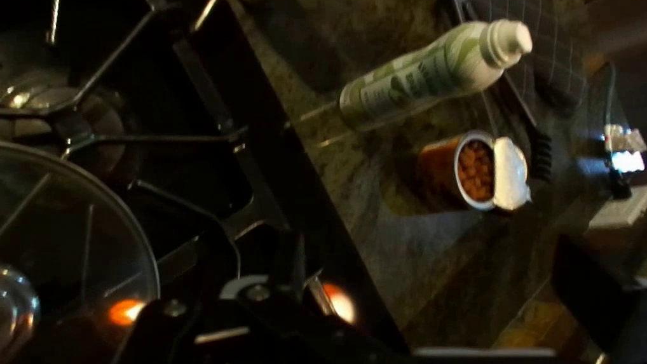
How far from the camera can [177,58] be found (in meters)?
0.384

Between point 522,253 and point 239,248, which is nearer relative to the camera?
point 239,248

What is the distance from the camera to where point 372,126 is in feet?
1.588

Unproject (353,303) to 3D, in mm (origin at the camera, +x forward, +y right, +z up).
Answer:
(481, 31, -128)

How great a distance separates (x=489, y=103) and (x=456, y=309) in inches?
11.03

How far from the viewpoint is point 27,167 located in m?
0.288

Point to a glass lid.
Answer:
(49, 212)

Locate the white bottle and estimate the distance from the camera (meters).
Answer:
(418, 84), 0.399 meters

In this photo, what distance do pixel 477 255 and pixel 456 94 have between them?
0.289m

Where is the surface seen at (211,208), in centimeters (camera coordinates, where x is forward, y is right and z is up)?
(41.0, -9.8, -2.3)

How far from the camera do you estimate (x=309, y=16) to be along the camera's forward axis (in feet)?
1.616

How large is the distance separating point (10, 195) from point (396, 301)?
1.255 ft

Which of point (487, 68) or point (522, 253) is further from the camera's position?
point (522, 253)

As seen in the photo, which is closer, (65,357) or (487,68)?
(65,357)

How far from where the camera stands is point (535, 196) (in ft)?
2.217

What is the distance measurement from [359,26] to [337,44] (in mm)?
40

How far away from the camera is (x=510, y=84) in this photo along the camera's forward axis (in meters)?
0.612

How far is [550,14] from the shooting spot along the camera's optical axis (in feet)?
2.261

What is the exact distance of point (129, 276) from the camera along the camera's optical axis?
30.5 centimetres
